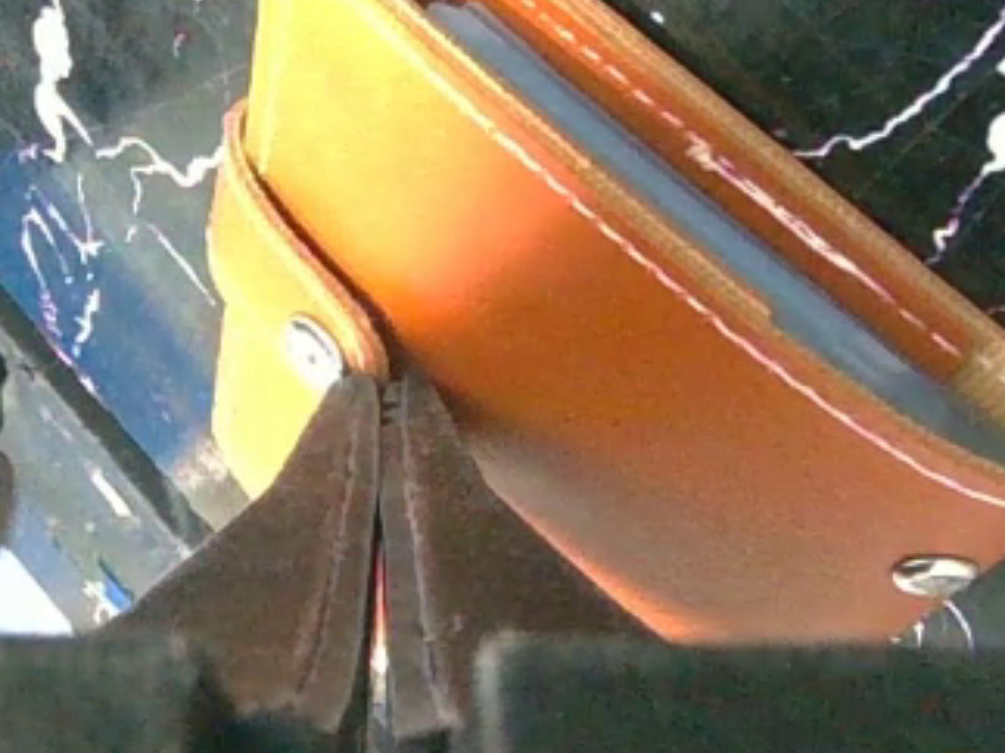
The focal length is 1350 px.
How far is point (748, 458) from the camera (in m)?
0.112
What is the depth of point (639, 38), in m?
0.114
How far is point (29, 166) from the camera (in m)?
0.230
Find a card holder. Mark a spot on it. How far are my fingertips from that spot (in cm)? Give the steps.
Where the fingertips would meet: pixel (383, 402), depth ≈ 14.9 cm
Card holder: pixel (639, 284), depth ≈ 11.1 cm
Forward = object depth − fingertip depth = 11.1 − 14.9 = -3.8 cm
Right of the fingertips ≈ 2.1 cm
Down from the fingertips ≈ -1.4 cm
Distance = √(forward² + right² + down²) = √((-3.8)² + 2.1² + (-1.4)²) = 4.6 cm
